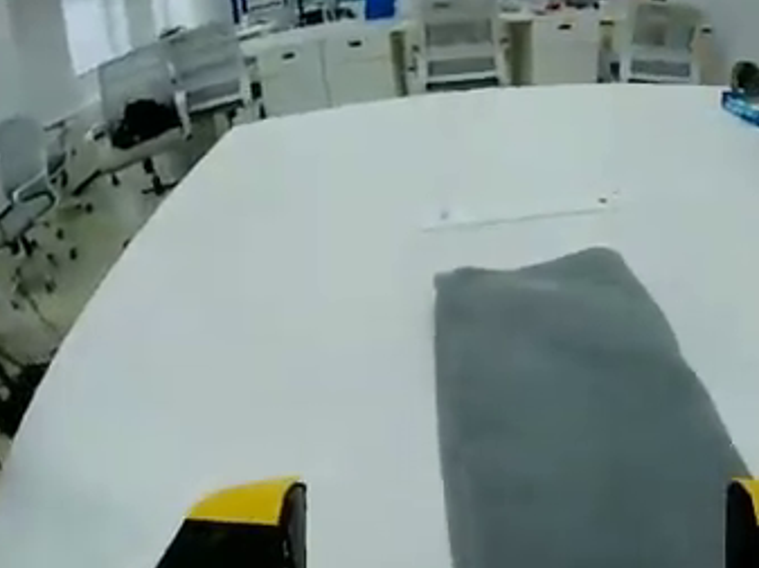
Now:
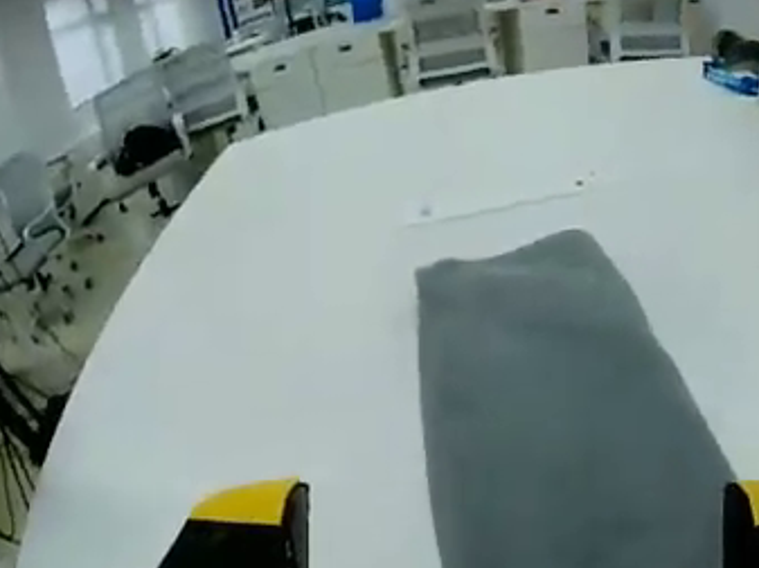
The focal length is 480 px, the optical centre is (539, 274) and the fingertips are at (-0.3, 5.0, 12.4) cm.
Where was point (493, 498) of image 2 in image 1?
[514, 522]
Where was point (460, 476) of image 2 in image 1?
[479, 498]
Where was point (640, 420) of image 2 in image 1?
[671, 450]
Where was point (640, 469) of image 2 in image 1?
[670, 502]
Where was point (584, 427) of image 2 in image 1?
[613, 453]
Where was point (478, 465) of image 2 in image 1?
[498, 485]
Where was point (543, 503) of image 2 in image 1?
[569, 533]
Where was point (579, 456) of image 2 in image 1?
[607, 484]
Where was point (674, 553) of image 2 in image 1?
out of view
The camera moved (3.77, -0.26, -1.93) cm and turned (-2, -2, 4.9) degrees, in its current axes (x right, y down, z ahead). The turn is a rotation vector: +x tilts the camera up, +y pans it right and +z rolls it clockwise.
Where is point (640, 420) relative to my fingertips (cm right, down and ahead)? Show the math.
Same point in image 1: (671, 450)
Lens distortion: too large to triangulate
Depth by eye ≈ 31.7 cm
Right of the camera ≈ 7.0 cm
Down from the camera ≈ 10.1 cm
From the fingertips = (right, down, depth) − fingertips = (7.0, 10.1, 31.7) − (-0.3, 5.0, 12.4) = (7.3, 5.1, 19.3) cm
Would closing now pinch that exact spot? no
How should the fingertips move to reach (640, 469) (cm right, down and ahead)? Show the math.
Same point in image 1: (670, 502)
Lens distortion: too large to triangulate
Depth by eye ≈ 28.5 cm
Right of the camera ≈ 6.5 cm
Down from the camera ≈ 12.5 cm
From the fingertips = (right, down, depth) − fingertips = (6.5, 12.5, 28.5) − (-0.3, 5.0, 12.4) = (6.8, 7.5, 16.1) cm
Would closing now pinch that exact spot? no
